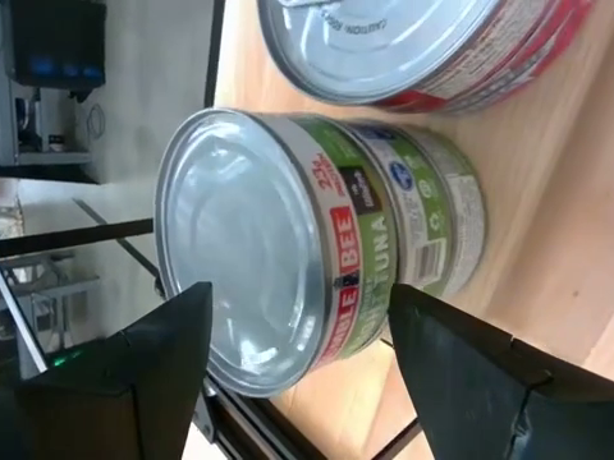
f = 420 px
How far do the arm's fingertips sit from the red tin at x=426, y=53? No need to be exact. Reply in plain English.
Straight-line range from the fingertips to the red tin at x=426, y=53: 7 centimetres.

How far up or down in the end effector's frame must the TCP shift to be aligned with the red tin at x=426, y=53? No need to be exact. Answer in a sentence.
In the gripper's frame, the vertical correction needed to align with the red tin at x=426, y=53 is 6 centimetres up.

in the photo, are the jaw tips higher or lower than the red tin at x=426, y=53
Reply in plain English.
In the photo, the jaw tips appear lower than the red tin at x=426, y=53.

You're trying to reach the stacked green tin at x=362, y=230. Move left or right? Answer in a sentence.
Relative to the end effector, the stacked green tin at x=362, y=230 falls on the right.

